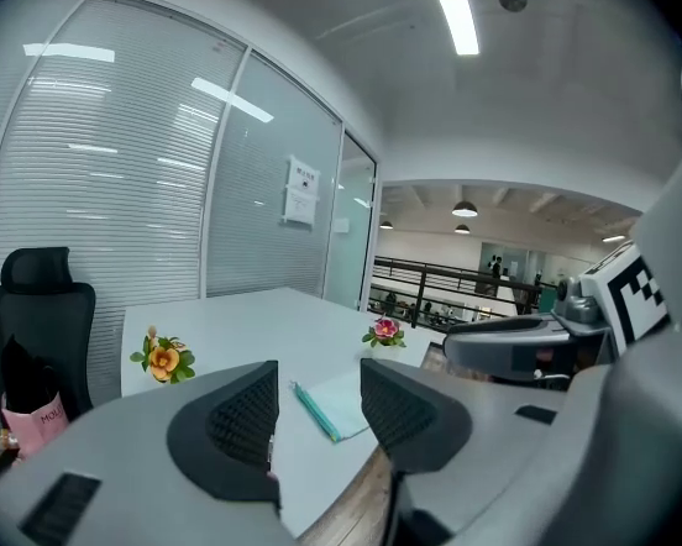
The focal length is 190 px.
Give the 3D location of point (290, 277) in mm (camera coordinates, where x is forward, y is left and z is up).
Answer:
(1390, 382, -33)

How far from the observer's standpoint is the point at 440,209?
4233 mm

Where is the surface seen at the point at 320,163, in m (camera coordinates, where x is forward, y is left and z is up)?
(1.442, 0.160, 0.934)

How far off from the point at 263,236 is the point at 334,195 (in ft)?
2.797

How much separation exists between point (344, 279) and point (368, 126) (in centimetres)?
200.0

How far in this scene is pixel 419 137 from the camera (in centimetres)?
224.4

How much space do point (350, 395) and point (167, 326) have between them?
2.132 feet

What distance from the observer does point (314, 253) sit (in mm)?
1580

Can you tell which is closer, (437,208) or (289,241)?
(289,241)

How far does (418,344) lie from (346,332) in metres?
0.289

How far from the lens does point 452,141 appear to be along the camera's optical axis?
203.9 cm

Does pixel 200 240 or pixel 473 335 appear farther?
pixel 200 240

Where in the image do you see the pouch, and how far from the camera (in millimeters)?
(335, 405), 357 millimeters

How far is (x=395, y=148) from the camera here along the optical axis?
2438 mm

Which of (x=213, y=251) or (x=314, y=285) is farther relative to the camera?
(x=314, y=285)

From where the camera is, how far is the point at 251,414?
0.064m

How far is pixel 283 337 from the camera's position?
2.032 feet

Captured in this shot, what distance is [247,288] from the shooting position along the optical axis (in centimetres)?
107.8
